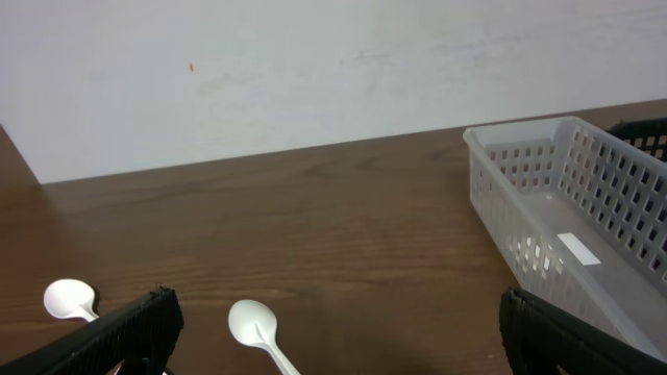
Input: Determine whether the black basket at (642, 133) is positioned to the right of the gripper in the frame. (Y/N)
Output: Y
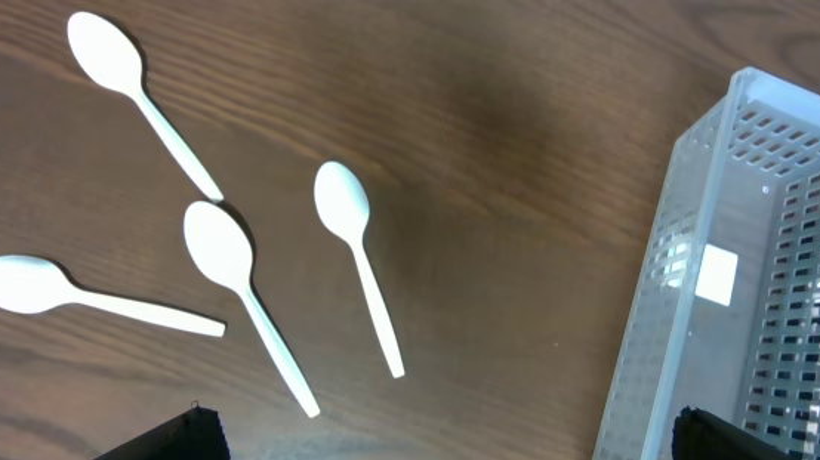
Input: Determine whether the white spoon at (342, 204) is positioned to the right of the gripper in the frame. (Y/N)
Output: N
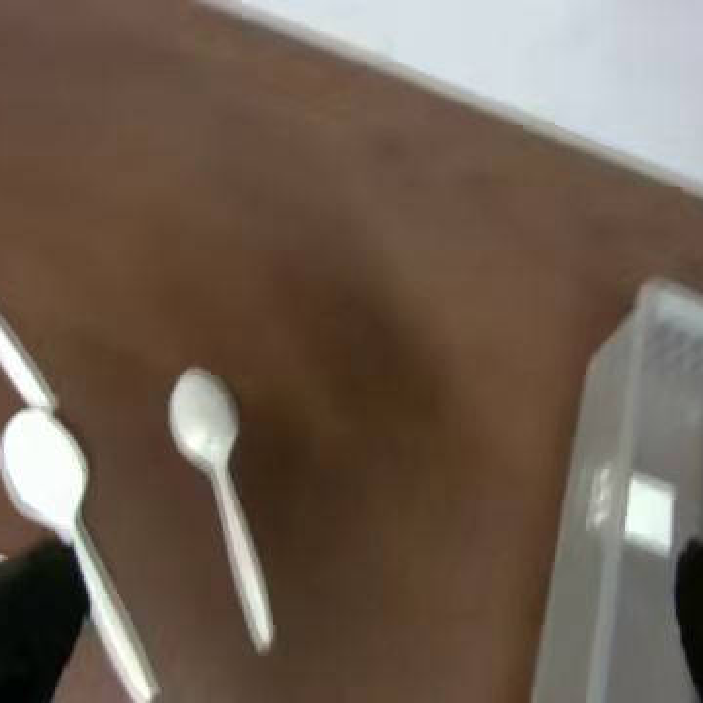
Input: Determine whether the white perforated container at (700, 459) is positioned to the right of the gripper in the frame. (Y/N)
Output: Y
